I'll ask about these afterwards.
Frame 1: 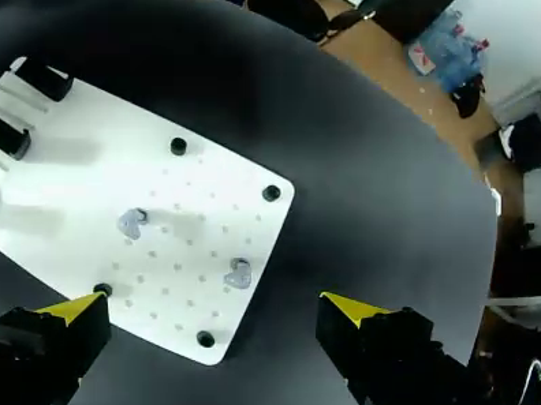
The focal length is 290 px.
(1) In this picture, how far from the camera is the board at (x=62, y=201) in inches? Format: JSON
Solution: {"answer_in": 6.8}
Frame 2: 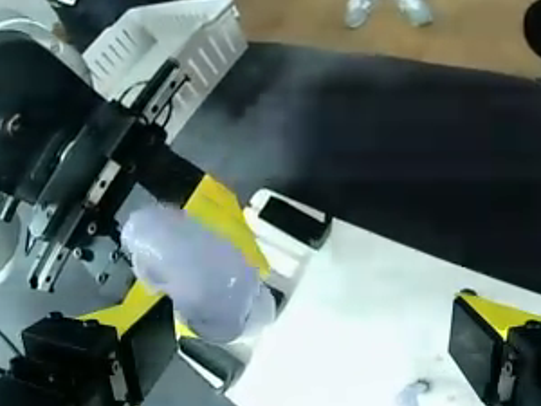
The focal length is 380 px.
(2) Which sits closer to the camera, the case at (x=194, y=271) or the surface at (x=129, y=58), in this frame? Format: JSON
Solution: {"answer": "case at (x=194, y=271)"}
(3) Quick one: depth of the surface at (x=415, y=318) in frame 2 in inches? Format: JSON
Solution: {"answer_in": 8.8}
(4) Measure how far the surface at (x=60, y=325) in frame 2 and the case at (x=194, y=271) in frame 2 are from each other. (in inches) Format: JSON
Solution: {"answer_in": 2.0}
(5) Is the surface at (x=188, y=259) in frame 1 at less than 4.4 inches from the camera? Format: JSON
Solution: {"answer": false}
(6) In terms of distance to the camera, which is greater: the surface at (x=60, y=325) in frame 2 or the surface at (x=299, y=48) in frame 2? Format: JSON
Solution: {"answer": "surface at (x=299, y=48) in frame 2"}
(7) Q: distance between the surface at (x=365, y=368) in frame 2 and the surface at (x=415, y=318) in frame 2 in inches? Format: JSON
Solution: {"answer_in": 1.8}
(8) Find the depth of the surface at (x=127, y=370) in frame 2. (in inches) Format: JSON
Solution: {"answer_in": 3.1}
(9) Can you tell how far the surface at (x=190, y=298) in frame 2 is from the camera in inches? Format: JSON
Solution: {"answer_in": 4.7}
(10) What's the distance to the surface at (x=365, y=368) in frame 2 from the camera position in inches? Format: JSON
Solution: {"answer_in": 8.8}
